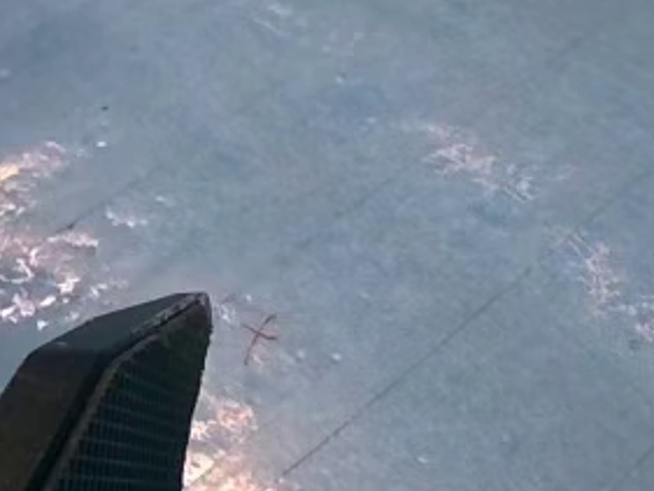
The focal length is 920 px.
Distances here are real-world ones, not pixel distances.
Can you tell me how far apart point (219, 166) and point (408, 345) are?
0.056 meters

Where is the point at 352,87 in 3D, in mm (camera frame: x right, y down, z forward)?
(6, -34, 196)

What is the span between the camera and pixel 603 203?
170 millimetres

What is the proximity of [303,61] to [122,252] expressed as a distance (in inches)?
2.32

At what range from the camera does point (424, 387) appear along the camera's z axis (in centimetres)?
15.3

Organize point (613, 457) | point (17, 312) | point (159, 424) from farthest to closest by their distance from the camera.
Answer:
1. point (17, 312)
2. point (613, 457)
3. point (159, 424)

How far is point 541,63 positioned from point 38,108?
0.108 metres

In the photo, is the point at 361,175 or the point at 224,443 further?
the point at 361,175

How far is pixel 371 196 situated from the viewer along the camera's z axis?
7.01 inches

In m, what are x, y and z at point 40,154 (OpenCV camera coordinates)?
(-0.058, -0.019, 0.193)

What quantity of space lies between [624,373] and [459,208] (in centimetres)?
4.5

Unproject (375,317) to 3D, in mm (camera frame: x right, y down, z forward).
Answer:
(9, 13, 162)

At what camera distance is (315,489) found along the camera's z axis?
14.6 centimetres

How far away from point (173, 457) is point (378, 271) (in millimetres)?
80

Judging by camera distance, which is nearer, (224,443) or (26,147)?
(224,443)

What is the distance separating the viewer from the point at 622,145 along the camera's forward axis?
17.8 cm

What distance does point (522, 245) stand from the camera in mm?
167

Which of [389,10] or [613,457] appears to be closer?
[613,457]

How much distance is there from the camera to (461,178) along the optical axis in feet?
0.585

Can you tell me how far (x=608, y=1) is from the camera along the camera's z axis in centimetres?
20.3

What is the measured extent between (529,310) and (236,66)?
87 millimetres

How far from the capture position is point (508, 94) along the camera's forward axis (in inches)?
7.46

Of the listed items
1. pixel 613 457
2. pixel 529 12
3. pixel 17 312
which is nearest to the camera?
pixel 613 457
